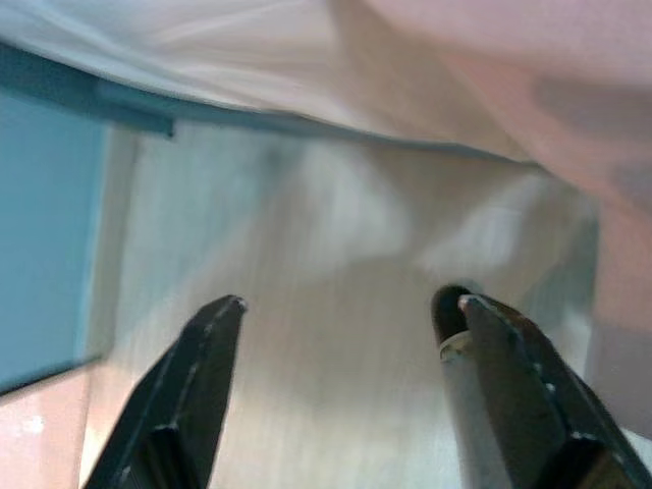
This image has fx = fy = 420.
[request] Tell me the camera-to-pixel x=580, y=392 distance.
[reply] 2.8 inches
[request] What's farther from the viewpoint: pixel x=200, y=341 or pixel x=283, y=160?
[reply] pixel x=283, y=160
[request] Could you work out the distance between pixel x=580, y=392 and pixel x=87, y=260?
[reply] 31.9 inches
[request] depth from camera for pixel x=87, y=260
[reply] 28.7 inches
